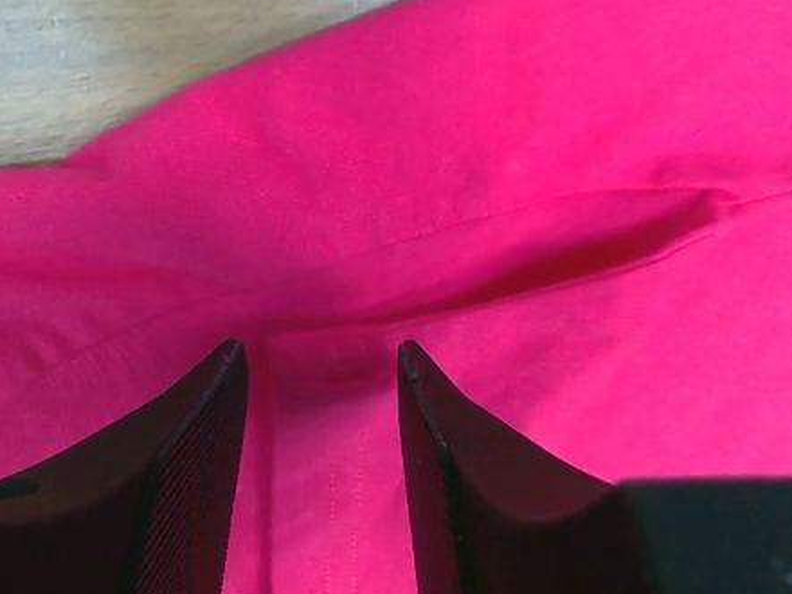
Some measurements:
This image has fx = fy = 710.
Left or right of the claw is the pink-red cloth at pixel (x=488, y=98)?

right

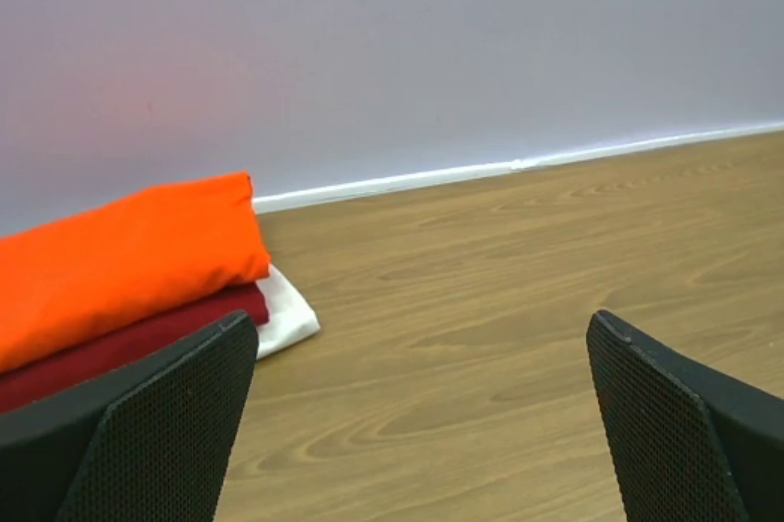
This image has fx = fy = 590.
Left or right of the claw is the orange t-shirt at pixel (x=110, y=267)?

left

